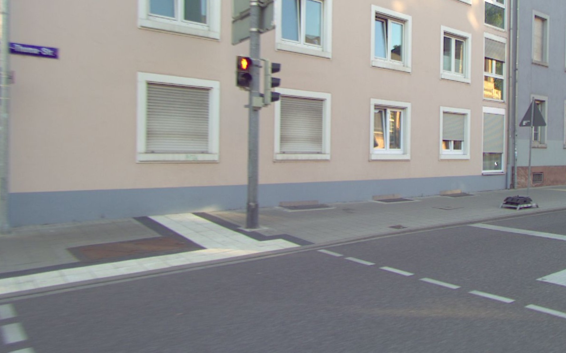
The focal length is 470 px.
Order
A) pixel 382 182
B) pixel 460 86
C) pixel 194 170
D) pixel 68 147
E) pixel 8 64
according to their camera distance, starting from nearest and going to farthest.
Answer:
pixel 8 64 → pixel 68 147 → pixel 194 170 → pixel 382 182 → pixel 460 86

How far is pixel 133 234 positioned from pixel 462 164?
11526mm

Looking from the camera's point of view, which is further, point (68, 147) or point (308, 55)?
point (308, 55)

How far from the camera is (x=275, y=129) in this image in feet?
37.9

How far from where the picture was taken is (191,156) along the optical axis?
10.4m

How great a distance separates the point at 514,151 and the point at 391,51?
7.46 meters

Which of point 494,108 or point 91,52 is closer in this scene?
point 91,52

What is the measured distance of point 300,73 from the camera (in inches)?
466

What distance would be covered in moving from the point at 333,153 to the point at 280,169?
5.58 ft

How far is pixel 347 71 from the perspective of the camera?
12.7m

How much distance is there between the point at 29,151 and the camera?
29.1 ft

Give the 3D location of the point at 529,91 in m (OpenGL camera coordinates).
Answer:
(10.02, 3.30, -17.91)

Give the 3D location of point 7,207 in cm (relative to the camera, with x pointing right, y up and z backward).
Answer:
(-464, -49, -873)

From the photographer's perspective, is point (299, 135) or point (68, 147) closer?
point (68, 147)

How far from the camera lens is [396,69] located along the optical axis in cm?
1370

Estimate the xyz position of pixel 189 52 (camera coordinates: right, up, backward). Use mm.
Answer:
(-1975, 2575, -10279)

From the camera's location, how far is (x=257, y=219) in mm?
8876

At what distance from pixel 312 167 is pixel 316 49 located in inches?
116

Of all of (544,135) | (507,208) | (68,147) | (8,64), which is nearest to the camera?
(8,64)

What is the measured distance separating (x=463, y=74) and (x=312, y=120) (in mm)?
6719

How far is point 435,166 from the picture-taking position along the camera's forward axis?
1492 centimetres

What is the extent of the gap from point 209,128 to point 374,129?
5305 mm

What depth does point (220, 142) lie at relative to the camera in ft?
35.5
